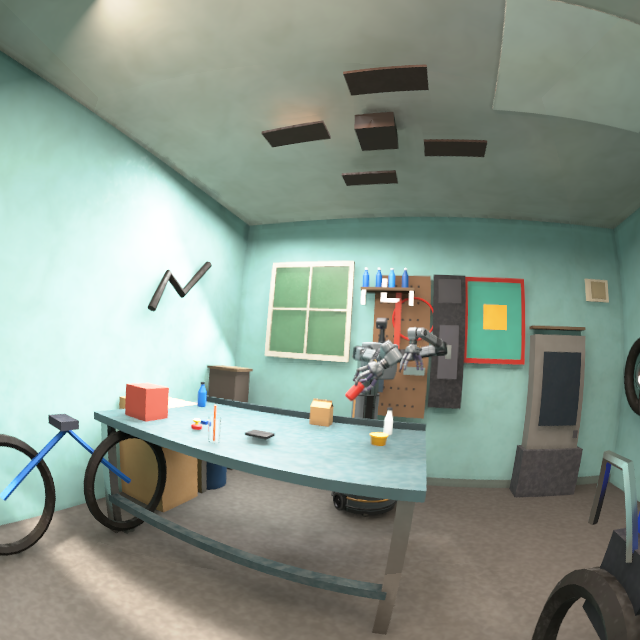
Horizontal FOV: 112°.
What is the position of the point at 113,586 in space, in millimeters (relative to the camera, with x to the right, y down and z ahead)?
(-1074, 1386, 1058)

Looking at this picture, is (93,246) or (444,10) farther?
(93,246)

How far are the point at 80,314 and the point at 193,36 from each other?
196.0 centimetres

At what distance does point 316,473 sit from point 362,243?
2903mm

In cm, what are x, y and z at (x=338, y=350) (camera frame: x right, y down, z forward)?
(20.1, 33.2, 355.2)

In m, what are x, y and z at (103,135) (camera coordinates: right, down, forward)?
(-1.684, -1.435, 1.877)

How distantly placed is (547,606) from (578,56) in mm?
2581

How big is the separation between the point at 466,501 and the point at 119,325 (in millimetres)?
3459

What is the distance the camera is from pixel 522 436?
2.86m

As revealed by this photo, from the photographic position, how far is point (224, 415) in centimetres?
221.8

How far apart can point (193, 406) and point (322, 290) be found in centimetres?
194.4

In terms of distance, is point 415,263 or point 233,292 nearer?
point 415,263

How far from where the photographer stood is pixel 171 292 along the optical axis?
287.3cm

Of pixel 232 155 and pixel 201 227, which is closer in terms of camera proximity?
pixel 232 155

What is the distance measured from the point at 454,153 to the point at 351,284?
188.9 cm

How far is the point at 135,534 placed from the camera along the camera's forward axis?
5.326 feet

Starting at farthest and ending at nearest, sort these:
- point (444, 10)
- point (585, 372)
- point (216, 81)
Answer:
point (585, 372)
point (216, 81)
point (444, 10)

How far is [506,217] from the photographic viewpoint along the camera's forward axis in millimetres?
3147

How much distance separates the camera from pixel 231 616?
1.09 metres

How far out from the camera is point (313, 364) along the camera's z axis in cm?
366.8

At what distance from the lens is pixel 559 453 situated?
2.45m

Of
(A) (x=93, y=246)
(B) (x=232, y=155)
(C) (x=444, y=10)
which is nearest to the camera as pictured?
(C) (x=444, y=10)

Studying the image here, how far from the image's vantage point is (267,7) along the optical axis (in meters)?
1.08
